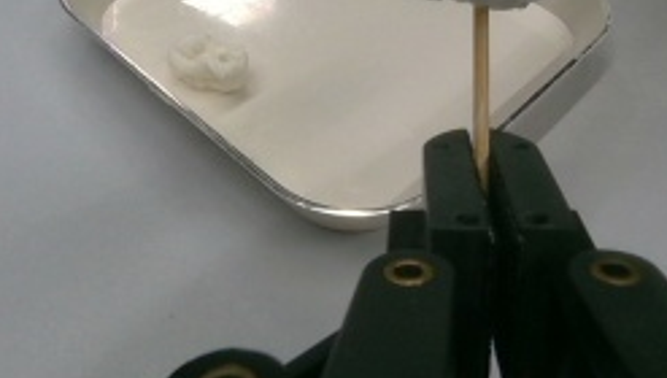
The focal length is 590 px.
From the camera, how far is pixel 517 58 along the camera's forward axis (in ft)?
0.665

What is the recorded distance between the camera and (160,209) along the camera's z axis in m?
0.164

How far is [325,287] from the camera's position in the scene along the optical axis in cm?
15.0

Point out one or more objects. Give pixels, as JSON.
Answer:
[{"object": "wooden skewer", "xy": [482, 49]}]

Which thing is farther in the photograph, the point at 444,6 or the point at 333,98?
the point at 444,6

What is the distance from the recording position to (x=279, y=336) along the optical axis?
143 millimetres

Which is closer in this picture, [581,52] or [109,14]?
[581,52]

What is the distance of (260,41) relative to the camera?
0.203 meters

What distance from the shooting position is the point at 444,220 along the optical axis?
0.260 ft

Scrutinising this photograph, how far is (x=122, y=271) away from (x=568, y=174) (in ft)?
0.417

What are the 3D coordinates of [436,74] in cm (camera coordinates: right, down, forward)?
(3.5, -3.9, 19.6)

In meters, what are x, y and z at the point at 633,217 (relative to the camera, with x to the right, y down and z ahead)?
(0.089, 0.009, 0.164)

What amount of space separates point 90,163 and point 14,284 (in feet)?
0.124

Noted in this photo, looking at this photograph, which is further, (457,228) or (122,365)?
(122,365)

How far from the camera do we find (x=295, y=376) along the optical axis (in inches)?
2.53

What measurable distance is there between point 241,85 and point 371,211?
2.76 inches

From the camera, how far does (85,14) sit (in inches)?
7.83
